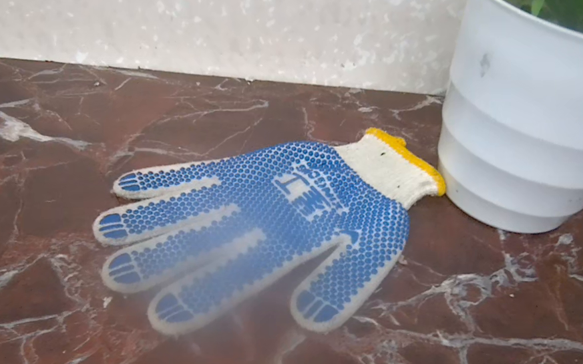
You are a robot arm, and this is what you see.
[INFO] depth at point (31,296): 216 mm
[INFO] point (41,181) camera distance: 284 mm
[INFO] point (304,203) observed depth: 288 mm
